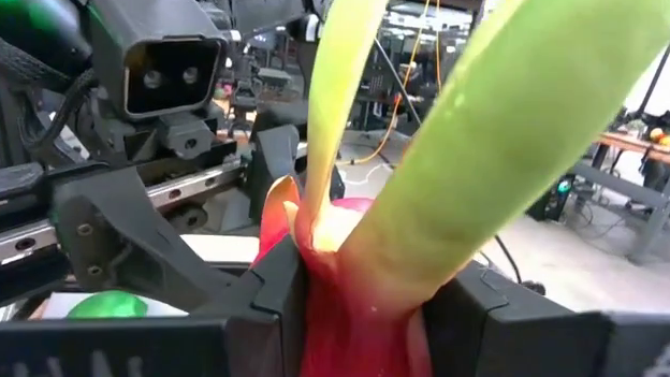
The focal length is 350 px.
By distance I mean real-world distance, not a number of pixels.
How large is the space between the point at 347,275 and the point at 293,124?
5.37 inches

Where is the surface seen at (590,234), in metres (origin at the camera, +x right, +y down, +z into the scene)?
(2.166, 0.393, 2.976)

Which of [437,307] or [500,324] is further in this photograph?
[437,307]

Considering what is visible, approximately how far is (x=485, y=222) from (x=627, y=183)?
3667mm

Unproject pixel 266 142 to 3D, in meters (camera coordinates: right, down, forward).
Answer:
(-0.036, -0.024, 0.182)

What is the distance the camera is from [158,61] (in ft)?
0.468

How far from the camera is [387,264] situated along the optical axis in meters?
0.065

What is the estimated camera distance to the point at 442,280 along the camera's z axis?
67 millimetres

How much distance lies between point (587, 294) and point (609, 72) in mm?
2677

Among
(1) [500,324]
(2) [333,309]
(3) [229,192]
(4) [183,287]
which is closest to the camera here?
(1) [500,324]

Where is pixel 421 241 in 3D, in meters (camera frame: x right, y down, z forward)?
(0.015, 0.009, 0.060)

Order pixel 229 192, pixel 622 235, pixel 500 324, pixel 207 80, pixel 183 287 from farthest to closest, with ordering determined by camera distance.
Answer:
pixel 622 235 → pixel 229 192 → pixel 207 80 → pixel 183 287 → pixel 500 324

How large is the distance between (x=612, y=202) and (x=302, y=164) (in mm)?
4112

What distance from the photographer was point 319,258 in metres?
0.077

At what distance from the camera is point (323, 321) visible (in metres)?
0.080

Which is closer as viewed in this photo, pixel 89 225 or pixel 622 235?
pixel 89 225

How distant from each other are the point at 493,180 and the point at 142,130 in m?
0.157

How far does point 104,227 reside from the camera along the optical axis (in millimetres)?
133

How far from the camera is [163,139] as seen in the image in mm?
159

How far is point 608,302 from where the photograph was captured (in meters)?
2.100

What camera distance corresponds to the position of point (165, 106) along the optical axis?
15.6 cm

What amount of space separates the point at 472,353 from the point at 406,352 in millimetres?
17

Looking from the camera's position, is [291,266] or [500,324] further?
[291,266]
